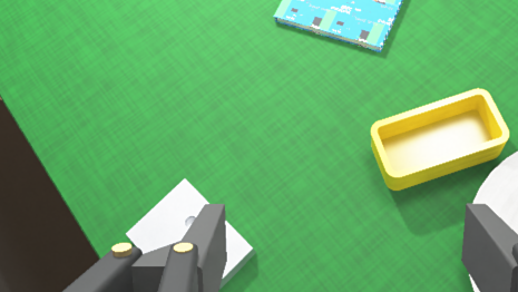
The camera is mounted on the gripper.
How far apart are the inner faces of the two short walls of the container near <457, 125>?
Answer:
0.103 metres
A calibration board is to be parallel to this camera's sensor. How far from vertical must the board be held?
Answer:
64°
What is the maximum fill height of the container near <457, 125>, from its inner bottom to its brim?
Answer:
0.031 metres
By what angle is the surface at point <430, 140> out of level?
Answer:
0°
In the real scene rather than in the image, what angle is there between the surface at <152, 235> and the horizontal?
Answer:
0°
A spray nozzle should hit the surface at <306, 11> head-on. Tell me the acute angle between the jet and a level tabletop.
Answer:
90°
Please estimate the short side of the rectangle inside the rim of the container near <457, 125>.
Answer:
0.047 metres
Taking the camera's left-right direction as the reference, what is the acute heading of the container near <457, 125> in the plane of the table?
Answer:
15°
